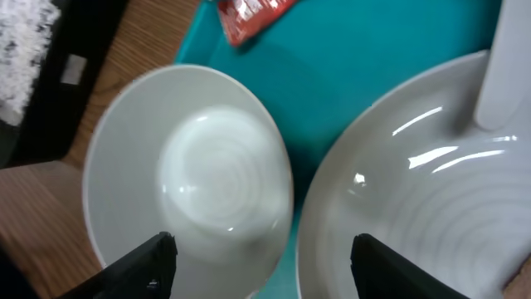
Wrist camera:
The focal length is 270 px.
Input: From which side of the photo should a sideways-moving cover start so that the white utensil near (508, 77) stays visible longer than the red wrapper near (247, 16), left or right?
Output: left
Input: After turning this image a quarter turn clockwise, is the white utensil near (508, 77) above or below the red wrapper near (247, 16)?
Output: below
